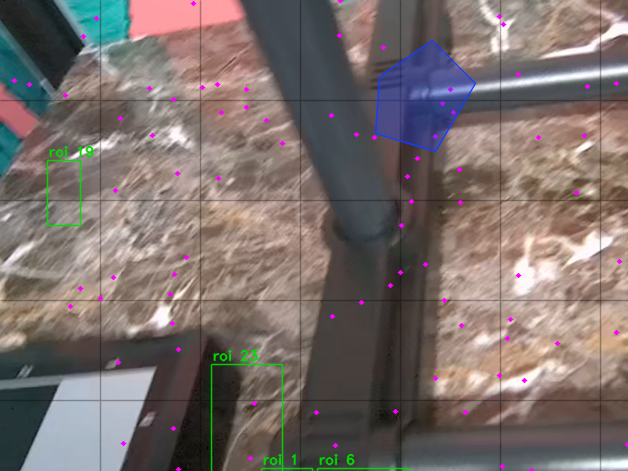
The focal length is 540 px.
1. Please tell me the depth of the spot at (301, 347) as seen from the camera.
0.210 meters
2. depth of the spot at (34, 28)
0.464 meters
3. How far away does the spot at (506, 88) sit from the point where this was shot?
0.223 meters
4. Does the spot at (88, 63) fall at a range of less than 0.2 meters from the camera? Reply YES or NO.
NO
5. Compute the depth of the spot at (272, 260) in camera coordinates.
0.246 meters
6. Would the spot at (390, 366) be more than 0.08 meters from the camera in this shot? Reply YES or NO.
YES
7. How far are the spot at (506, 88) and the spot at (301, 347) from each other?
0.132 meters
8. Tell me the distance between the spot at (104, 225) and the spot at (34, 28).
0.224 meters
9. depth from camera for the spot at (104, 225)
0.306 meters
